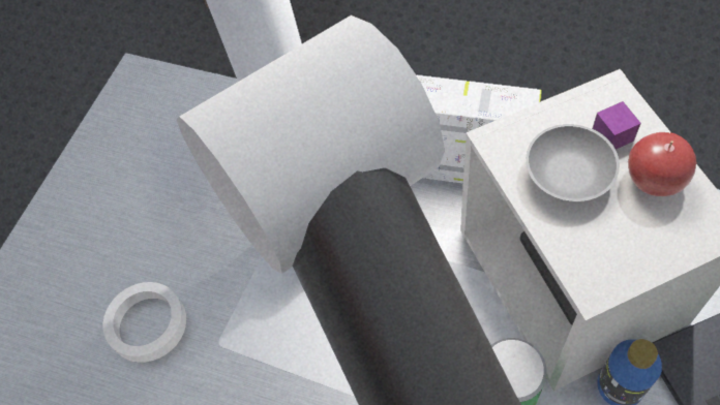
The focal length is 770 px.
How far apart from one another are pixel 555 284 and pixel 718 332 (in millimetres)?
210

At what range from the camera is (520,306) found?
1001mm

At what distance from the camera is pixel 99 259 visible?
1102mm

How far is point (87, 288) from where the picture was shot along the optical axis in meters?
1.081

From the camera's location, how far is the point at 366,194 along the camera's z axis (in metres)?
0.377

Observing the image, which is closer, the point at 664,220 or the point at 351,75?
the point at 351,75

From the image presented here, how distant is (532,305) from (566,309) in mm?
44

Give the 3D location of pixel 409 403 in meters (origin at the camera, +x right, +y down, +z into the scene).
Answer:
(0.023, 0.094, 0.363)

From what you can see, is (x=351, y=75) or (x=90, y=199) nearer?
(x=351, y=75)

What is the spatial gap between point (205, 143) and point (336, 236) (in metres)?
0.076

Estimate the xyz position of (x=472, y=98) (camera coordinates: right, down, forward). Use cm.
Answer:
(14.5, -13.4, 98.8)

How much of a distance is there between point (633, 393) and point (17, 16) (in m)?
2.057

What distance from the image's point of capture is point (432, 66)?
6.763 ft

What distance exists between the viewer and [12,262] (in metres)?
1.111

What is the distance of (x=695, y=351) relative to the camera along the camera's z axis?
95.3 centimetres

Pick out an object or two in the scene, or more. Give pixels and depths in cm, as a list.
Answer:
- bottle (629,373): 85.9 cm
- block (617,124): 82.2 cm
- bowl (572,162): 83.8 cm

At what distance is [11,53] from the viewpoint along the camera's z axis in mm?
2203
